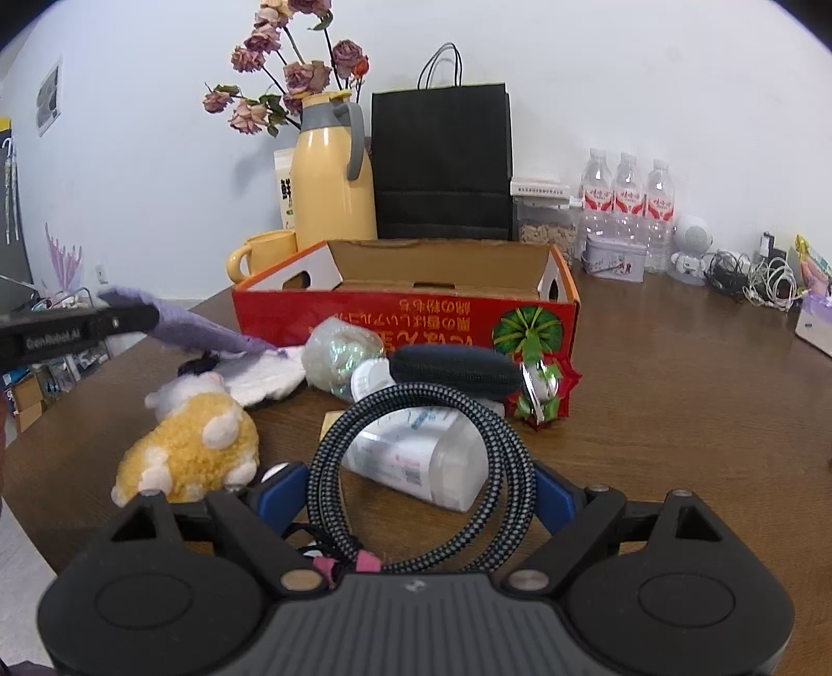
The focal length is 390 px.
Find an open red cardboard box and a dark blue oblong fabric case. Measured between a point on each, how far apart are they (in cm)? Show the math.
Open red cardboard box: pixel (406, 323), depth ≈ 32.6 cm
Dark blue oblong fabric case: pixel (455, 372), depth ≈ 19.6 cm
Offset across the image ≈ 5.2 cm
Depth offset = 32.6 - 19.6 = 13.0 cm
Straight-line distance = √(offset across the image² + depth offset²) = √(5.2² + 13.0²) = 14.0 cm
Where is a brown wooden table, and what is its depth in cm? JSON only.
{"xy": [676, 395], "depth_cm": 29.0}
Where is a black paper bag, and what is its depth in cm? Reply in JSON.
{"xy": [442, 161], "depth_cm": 60.0}
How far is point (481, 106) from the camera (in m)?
0.521
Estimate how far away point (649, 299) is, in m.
0.504
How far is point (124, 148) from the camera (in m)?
0.871
